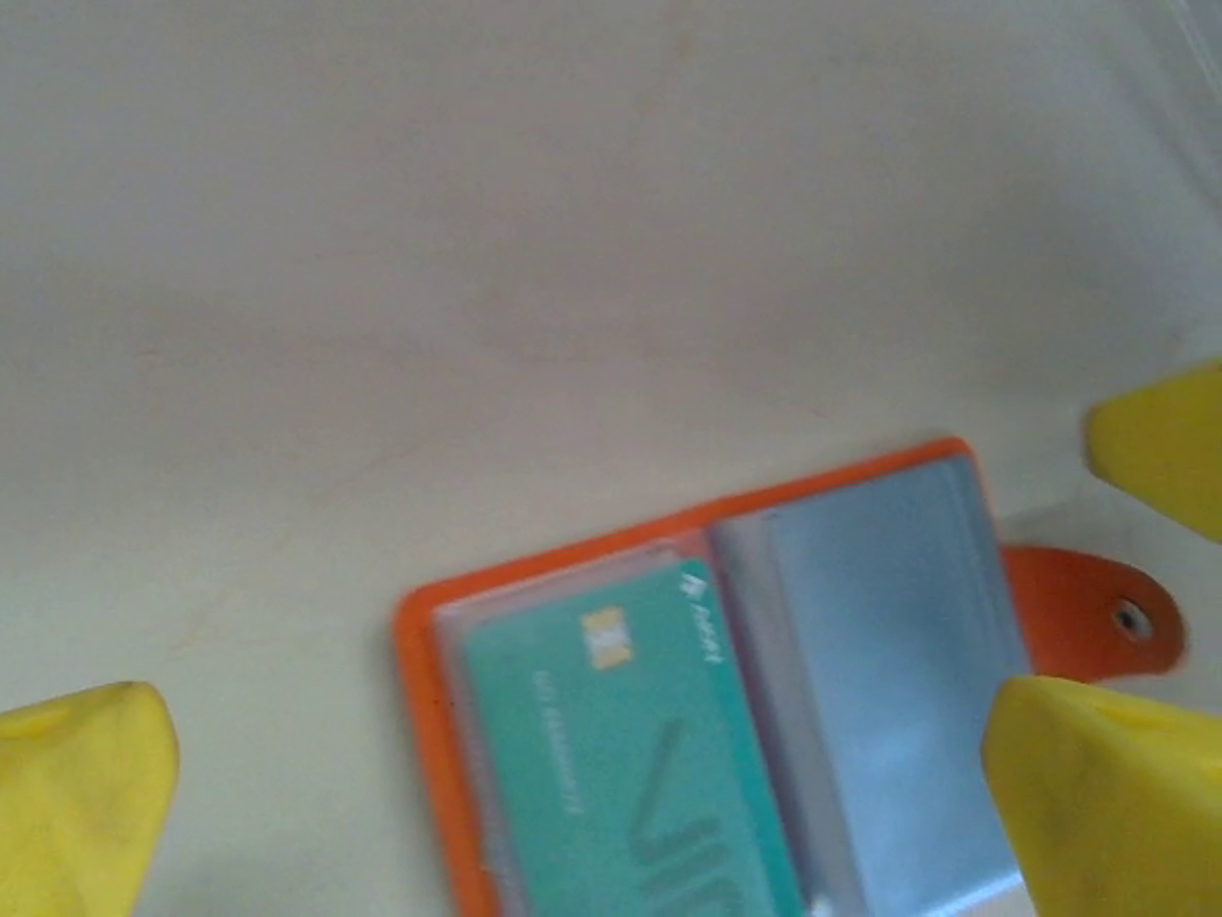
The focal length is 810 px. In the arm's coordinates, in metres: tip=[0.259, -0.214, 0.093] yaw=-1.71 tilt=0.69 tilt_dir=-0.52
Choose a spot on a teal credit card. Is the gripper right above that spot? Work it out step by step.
Teal credit card: at (628, 777)
Where the gripper would land: (481, 666)
Gap right in the image ≈ 0.029 m
Gap up in the image ≈ -0.022 m
Image right, in the arm's axes = (cos(yaw), sin(yaw)) = (cos(-1.71), sin(-1.71)) = (-0.139, -0.990)
Image up, in the arm's axes = (-sin(yaw), cos(yaw)) = (0.990, -0.139)
Move = gap right × image right + gap up × image up = 0.029 × (-0.139, -0.990) + (-0.022) × (0.990, -0.139) = (-0.026, -0.026) m
Goal = tip + move = (0.259, -0.214) + (-0.026, -0.026) = (0.233, -0.240) m
Length of the move = √((-0.026)² + (-0.026)²) = 0.037 m
Lined up (within 0.02 m)? 0.037 ≥ 0.02, so no
